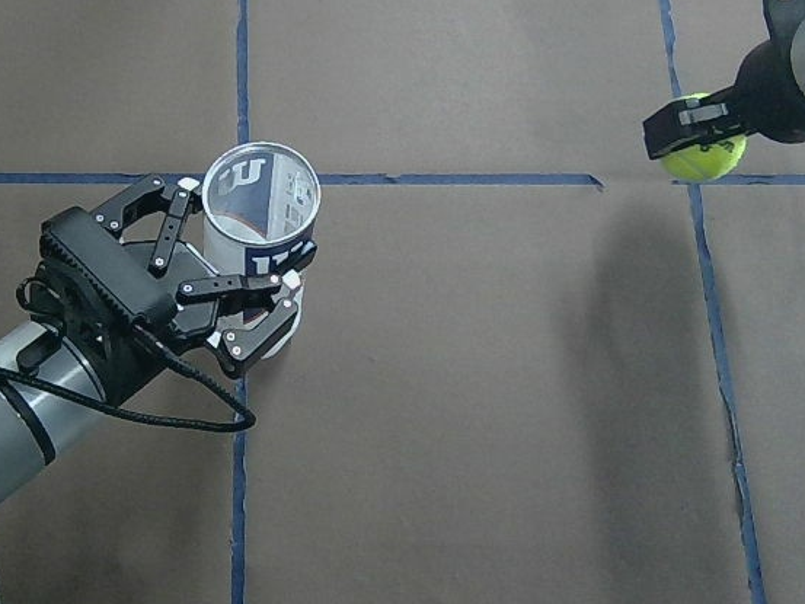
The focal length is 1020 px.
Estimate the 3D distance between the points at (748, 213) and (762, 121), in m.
0.234
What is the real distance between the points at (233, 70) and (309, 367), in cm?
29.1
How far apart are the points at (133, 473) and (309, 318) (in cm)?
19.2
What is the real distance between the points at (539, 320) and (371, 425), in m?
0.171
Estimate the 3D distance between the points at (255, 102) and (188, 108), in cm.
6.1
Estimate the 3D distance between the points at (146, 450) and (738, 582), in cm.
47.0
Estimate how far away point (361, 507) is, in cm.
79.6
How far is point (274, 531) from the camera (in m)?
0.789
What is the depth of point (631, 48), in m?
0.945
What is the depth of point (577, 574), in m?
0.783
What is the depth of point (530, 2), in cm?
97.1
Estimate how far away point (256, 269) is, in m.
0.659
